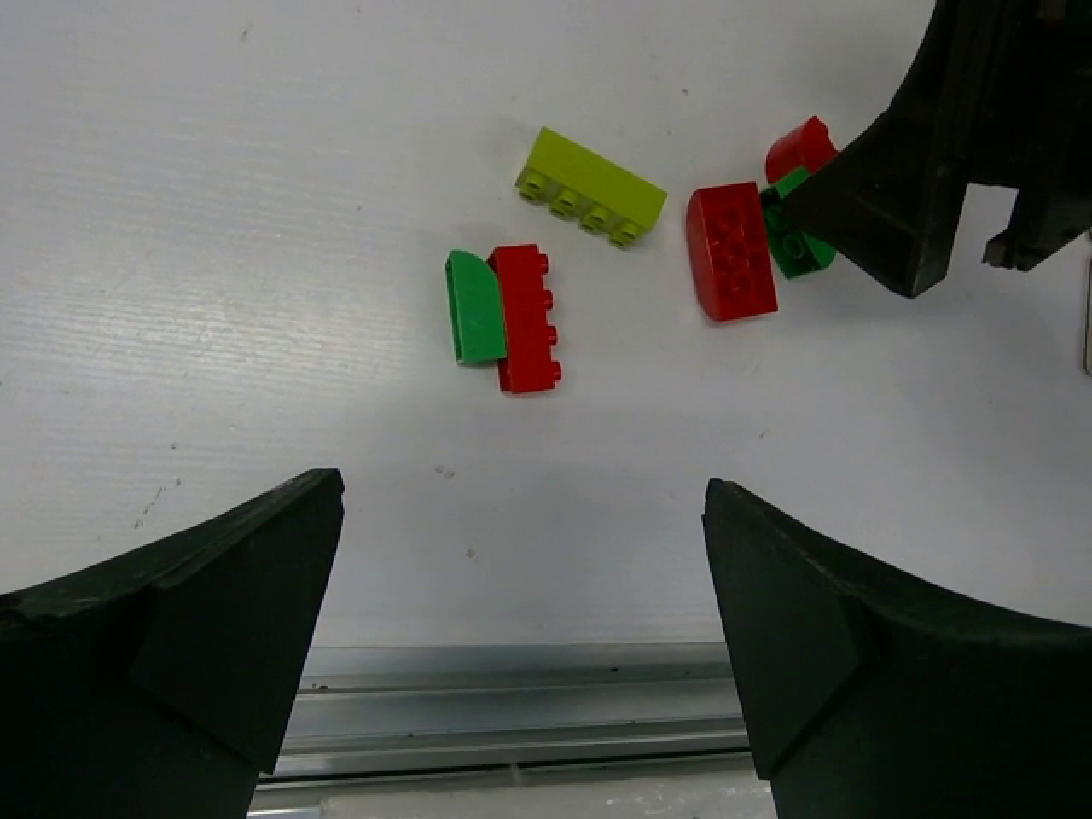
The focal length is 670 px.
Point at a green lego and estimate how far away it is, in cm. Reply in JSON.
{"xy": [620, 205], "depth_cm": 29.6}
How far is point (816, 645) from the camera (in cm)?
8.7
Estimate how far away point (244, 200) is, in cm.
29.0
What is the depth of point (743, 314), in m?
0.318
